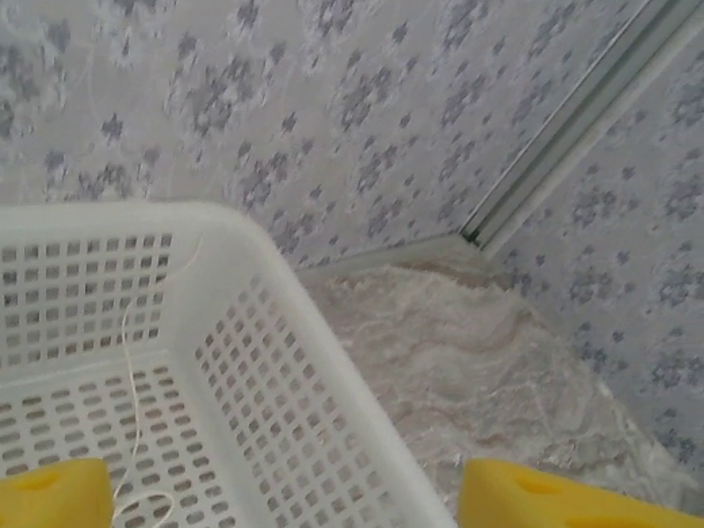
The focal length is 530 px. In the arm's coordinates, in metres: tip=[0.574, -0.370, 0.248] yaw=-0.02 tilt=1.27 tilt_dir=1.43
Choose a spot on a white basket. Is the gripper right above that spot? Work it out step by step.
White basket: at (286, 356)
Spot straight below the gripper: below the picture
Offset right in the picture ≈ 0.050 m
Offset up in the picture ≈ 0.141 m
Picture right, in the arm's axes = (cos(yaw), sin(yaw)) = (cos(-0.02), sin(-0.02)) = (1.000, -0.020)
Picture up, in the arm's axes = (-sin(yaw), cos(yaw)) = (0.020, 1.000)
Move = offset right × picture right + offset up × picture up = 0.050 × (1.000, -0.020) + 0.141 × (0.020, 1.000) = (0.053, 0.140) m
Target = tip + move = (0.574, -0.370) + (0.053, 0.140) = (0.627, -0.230) m
Distance to move = √(0.053² + 0.140²) = 0.150 m
Lined up (within 0.02 m)? 0.150 ≥ 0.02, so no
